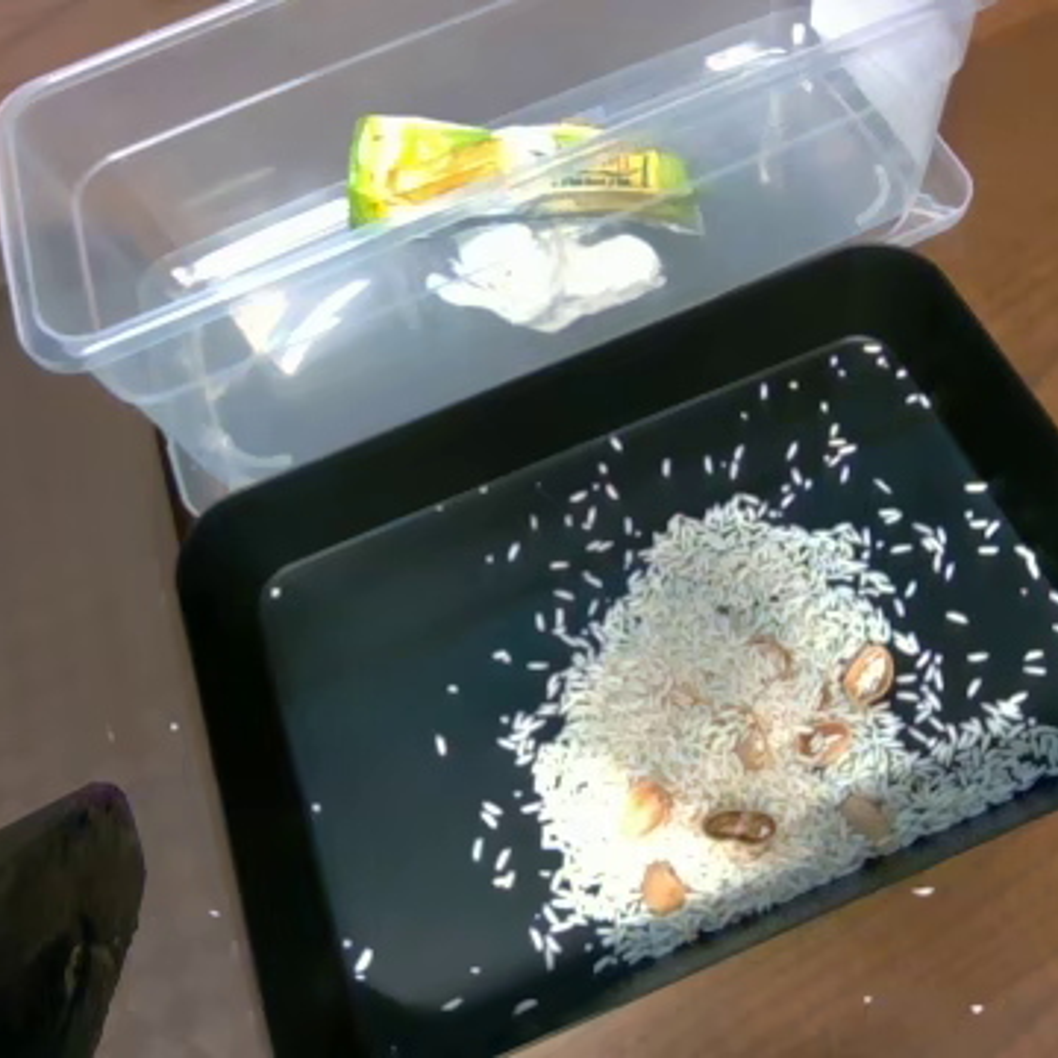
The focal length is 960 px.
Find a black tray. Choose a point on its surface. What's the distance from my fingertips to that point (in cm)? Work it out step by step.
Where the fingertips would meet: at (594, 875), depth ≈ 9.5 cm
Black tray: at (354, 586), depth ≈ 33.1 cm
Forward = object depth - fingertip depth = 33.1 - 9.5 = 23.6 cm
Right of the fingertips ≈ -8.4 cm
Down from the fingertips ≈ -1.4 cm
Straight-line distance = sqrt(forward^2 + right^2 + down^2) = sqrt(23.6^2 + (-8.4)^2 + (-1.4)^2) = 25.1 cm
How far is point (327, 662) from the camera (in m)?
0.320
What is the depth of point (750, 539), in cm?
31.9
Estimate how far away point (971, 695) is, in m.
0.288
